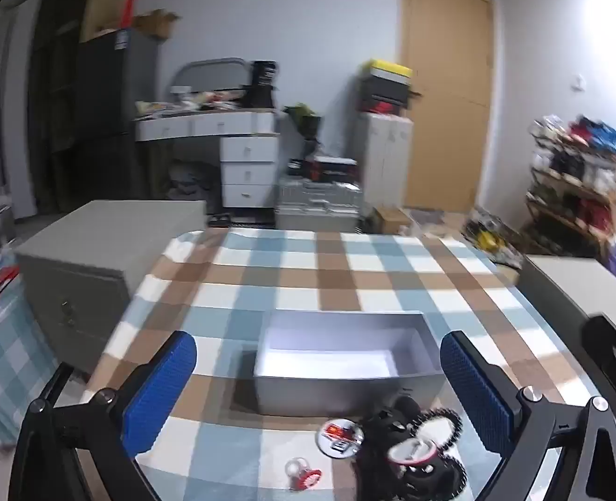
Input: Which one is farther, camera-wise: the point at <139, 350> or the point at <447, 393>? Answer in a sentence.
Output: The point at <139, 350> is further.
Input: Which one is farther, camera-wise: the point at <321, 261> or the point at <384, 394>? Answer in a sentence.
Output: The point at <321, 261> is further.
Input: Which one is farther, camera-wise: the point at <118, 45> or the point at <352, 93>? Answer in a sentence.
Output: The point at <352, 93> is further.
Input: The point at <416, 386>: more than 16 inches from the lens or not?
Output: No
